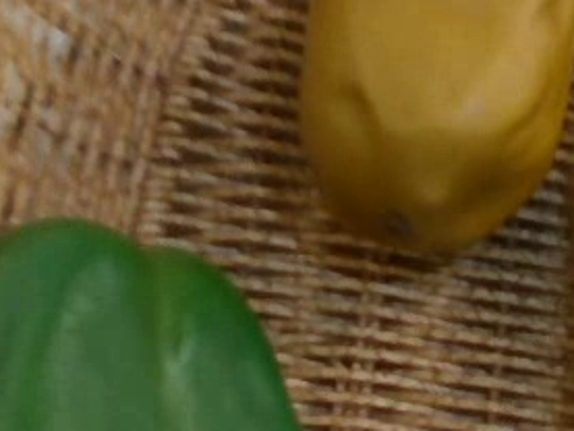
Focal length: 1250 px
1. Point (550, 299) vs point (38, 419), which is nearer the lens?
point (38, 419)
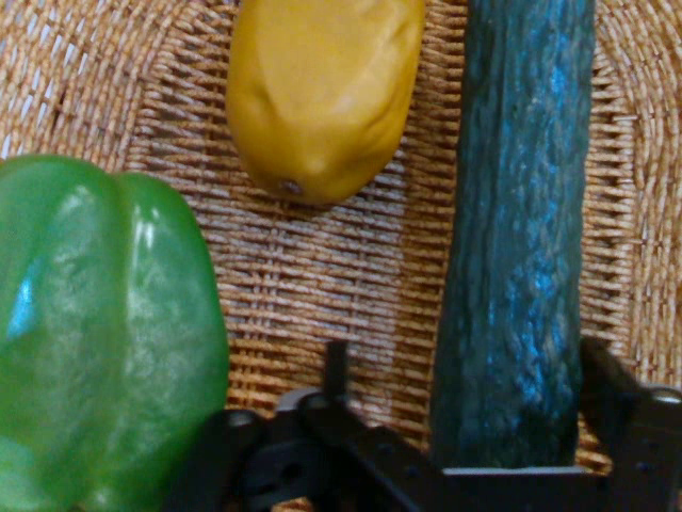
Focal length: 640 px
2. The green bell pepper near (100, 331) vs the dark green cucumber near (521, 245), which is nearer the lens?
the green bell pepper
